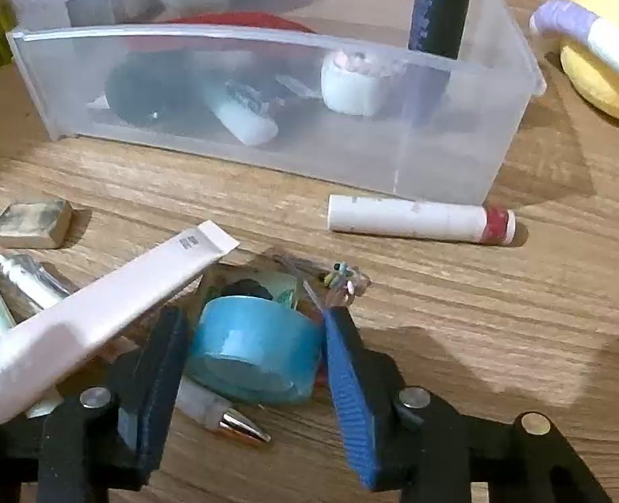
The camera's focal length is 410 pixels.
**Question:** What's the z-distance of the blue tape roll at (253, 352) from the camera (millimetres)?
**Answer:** Roughly 103 mm.

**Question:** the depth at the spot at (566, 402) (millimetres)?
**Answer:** Roughly 130 mm.

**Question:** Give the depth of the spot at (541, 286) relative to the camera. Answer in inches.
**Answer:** Roughly 6.4 in.

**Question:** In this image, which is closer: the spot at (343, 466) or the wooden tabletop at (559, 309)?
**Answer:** The spot at (343, 466).

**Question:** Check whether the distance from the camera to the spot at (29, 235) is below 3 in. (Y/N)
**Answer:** N.

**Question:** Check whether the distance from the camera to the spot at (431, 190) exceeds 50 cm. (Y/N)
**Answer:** N.

